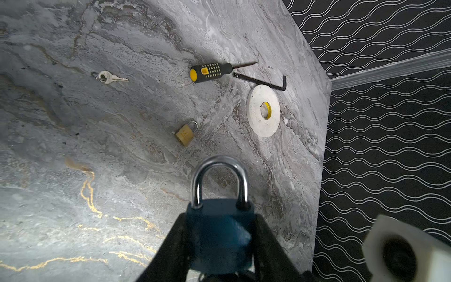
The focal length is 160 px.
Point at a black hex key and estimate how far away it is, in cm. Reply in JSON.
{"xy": [260, 82], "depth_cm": 38.0}
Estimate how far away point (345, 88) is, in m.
0.702
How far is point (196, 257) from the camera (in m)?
0.081
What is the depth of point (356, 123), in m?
0.619
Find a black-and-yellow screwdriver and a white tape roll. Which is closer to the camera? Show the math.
Black-and-yellow screwdriver: at (209, 72), depth ≈ 26.3 cm
White tape roll: at (263, 110), depth ≈ 38.6 cm
Depths: 26.3 < 38.6
Closer: black-and-yellow screwdriver
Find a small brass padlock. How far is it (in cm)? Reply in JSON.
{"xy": [185, 134], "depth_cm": 25.1}
